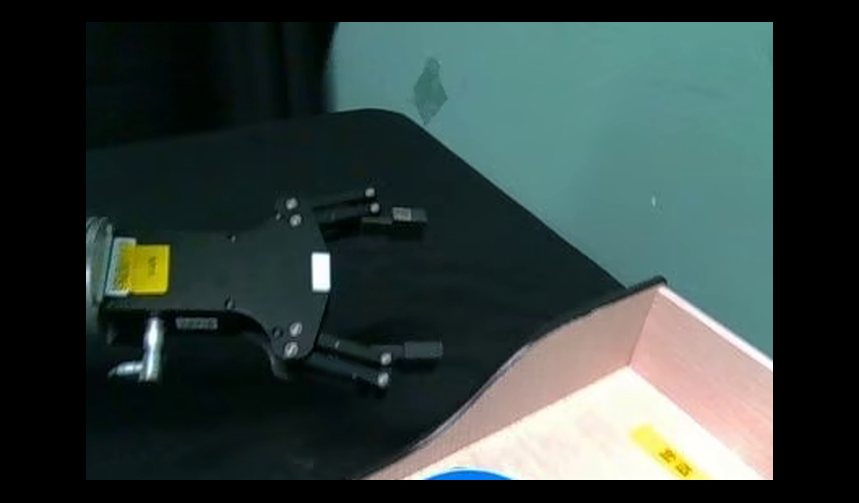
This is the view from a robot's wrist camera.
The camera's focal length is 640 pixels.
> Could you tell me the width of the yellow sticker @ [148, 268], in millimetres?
22 millimetres
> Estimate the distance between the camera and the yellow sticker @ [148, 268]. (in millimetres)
281 millimetres
